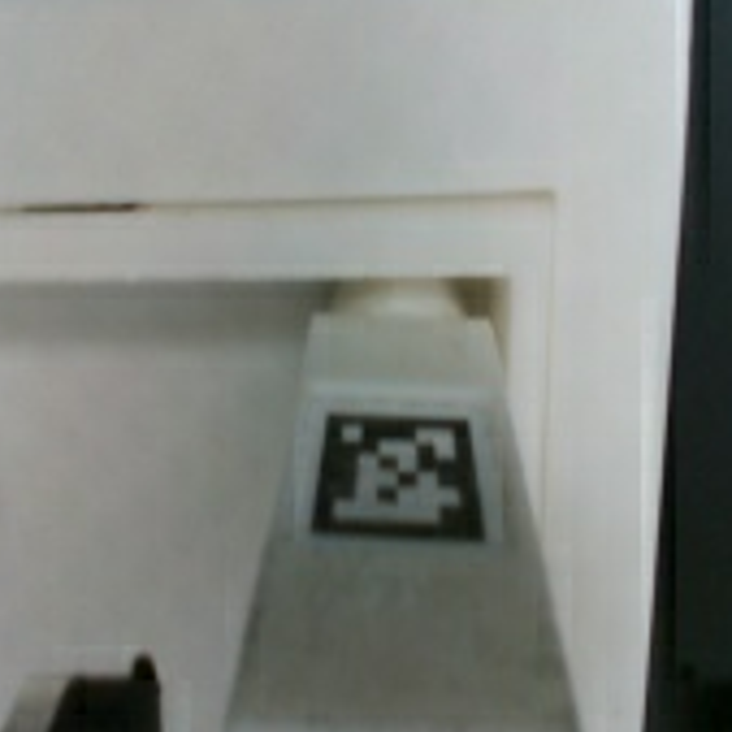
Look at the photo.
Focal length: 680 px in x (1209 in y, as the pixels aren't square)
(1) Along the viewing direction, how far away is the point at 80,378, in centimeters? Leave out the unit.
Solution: 14.9
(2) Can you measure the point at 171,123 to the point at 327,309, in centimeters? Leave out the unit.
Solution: 4.3
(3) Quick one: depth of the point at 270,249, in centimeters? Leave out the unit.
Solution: 11.4
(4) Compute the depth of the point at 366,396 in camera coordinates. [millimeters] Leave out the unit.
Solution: 101
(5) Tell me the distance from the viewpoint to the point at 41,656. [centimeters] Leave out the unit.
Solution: 16.3
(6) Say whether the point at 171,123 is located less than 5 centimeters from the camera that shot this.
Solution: No
